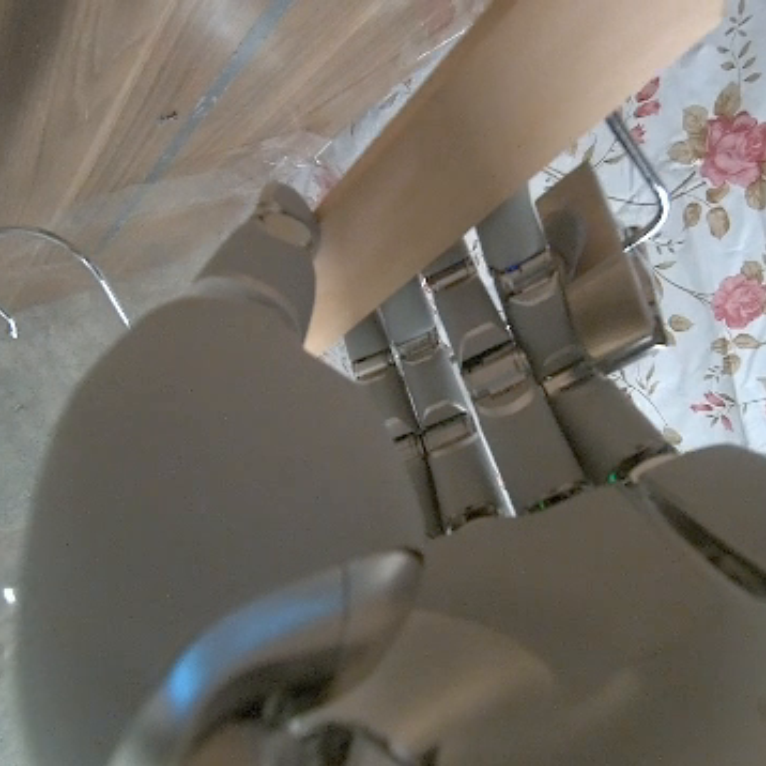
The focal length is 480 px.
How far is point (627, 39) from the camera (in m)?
0.090
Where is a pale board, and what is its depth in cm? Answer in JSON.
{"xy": [478, 159], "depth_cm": 10.5}
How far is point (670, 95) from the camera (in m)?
0.433
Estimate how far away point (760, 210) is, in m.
0.431
